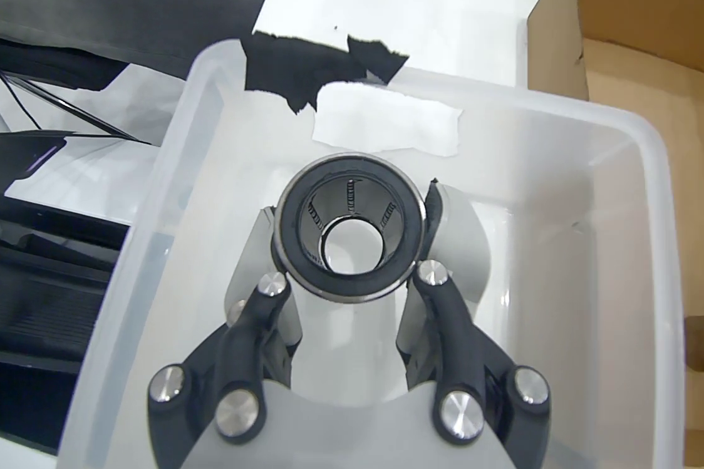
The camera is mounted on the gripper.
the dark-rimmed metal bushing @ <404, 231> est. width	5.1 centimeters
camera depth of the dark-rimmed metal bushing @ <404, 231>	10.5 centimeters
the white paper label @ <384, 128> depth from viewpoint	15.5 centimeters
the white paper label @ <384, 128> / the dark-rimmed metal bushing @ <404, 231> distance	7.1 centimeters
